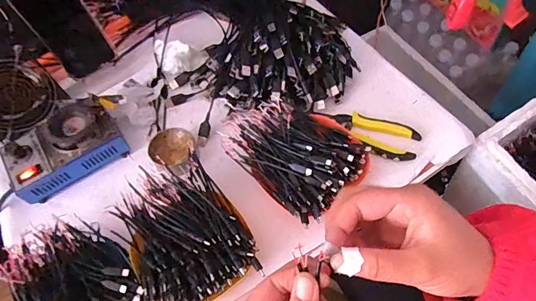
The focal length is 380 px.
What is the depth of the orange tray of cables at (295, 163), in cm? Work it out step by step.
Endpoints: (232, 113), (329, 208)
True span ≈ 17.9 cm
Apparent span = √((329 - 232)² + (208 - 113)²) = 136 px
Depth = focal length · true span / apparent span = 380 · 17.9 / 136 = 50.0 cm
